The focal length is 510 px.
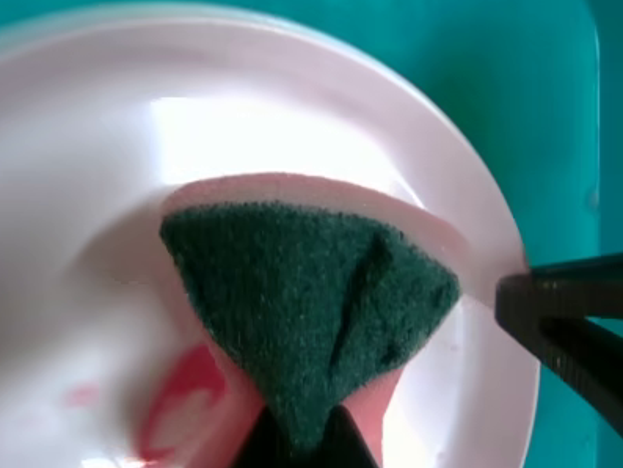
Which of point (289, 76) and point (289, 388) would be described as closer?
point (289, 388)

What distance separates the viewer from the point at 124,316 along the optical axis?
0.12m

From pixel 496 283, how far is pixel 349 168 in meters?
0.06

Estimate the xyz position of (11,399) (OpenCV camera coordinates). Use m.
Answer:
(-0.069, 0.038, 0.114)

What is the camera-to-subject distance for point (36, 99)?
10.4cm

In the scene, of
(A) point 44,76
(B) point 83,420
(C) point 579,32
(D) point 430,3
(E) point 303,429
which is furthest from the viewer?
(C) point 579,32

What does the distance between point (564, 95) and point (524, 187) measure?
4.4 centimetres

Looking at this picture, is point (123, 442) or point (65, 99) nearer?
point (65, 99)

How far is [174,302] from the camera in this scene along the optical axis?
128 mm

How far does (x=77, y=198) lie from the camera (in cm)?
11.6

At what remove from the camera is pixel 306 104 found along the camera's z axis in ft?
0.40

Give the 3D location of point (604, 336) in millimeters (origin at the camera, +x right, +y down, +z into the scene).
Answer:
(79, 28, 137)

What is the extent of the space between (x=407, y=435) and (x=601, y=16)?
187 millimetres

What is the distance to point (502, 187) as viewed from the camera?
0.639ft

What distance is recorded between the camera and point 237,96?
0.12 meters

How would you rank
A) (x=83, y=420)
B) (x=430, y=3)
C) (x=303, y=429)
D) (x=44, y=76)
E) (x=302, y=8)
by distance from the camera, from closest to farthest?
(x=303, y=429), (x=44, y=76), (x=83, y=420), (x=302, y=8), (x=430, y=3)

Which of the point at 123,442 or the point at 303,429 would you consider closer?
the point at 303,429

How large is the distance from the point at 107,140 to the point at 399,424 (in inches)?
4.61

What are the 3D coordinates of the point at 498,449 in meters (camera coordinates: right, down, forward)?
(0.058, 0.067, 0.157)

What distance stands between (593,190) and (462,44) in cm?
9.1

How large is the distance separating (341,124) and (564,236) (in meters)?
0.13

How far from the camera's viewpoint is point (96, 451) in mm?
125

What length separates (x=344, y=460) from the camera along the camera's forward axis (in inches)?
2.71
